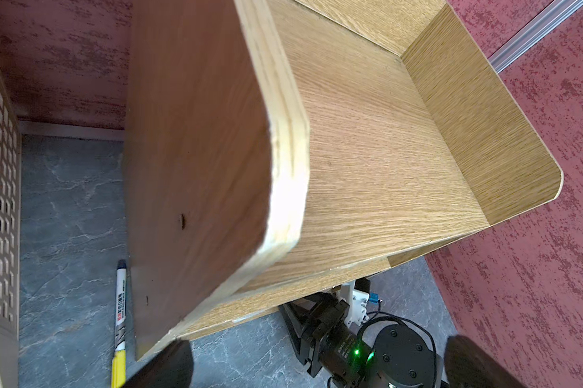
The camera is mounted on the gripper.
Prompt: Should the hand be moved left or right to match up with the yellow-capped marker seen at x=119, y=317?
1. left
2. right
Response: 1. left

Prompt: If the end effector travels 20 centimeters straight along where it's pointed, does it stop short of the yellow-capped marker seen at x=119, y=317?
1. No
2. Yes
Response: 1. No

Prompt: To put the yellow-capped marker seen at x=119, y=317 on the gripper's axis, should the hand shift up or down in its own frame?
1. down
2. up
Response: 1. down

